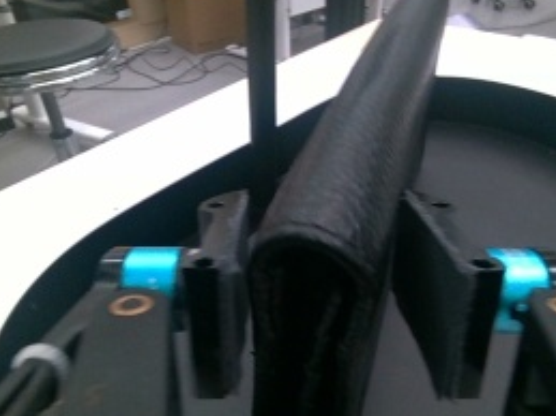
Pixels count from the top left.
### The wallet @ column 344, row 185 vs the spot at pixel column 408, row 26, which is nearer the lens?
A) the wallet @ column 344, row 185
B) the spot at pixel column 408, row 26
A) the wallet @ column 344, row 185

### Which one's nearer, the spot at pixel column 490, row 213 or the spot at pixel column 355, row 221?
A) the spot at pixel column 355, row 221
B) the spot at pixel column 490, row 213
A) the spot at pixel column 355, row 221

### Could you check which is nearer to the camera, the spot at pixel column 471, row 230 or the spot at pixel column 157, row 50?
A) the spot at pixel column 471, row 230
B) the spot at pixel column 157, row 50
A) the spot at pixel column 471, row 230

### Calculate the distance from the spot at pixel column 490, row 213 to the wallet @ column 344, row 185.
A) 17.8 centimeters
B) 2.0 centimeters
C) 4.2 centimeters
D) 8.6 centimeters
A) 17.8 centimeters

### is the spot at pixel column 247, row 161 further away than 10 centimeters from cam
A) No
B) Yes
B) Yes

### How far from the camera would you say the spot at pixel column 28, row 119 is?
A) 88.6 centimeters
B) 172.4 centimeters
B) 172.4 centimeters

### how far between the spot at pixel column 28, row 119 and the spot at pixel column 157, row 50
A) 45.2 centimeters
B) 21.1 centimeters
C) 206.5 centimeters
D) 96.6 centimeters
D) 96.6 centimeters

